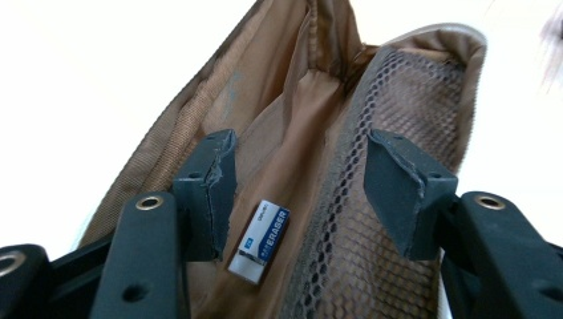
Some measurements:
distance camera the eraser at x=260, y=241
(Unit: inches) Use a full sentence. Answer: The eraser at x=260, y=241 lies at roughly 6.2 inches from the camera.
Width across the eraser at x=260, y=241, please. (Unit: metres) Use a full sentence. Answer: Side to side, the width of the eraser at x=260, y=241 is about 0.017 metres.
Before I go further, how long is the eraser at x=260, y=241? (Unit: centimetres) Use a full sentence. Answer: At its longest, the eraser at x=260, y=241 measures roughly 4.2 centimetres.
